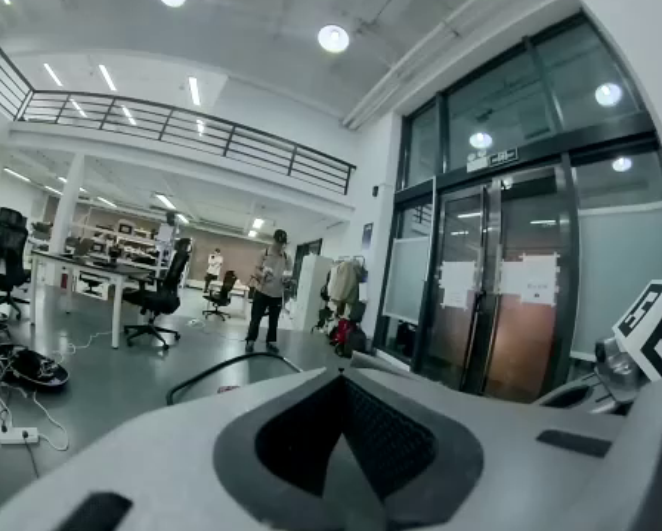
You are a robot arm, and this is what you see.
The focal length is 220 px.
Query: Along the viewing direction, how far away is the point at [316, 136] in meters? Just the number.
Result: 4.47
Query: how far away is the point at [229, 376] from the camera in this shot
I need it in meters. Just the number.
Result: 1.85
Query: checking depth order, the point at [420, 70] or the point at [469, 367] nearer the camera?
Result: point at [469, 367]
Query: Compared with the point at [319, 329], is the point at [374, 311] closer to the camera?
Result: Yes
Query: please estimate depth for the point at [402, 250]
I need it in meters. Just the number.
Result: 3.46
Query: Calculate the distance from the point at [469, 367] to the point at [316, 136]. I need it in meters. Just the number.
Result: 4.97
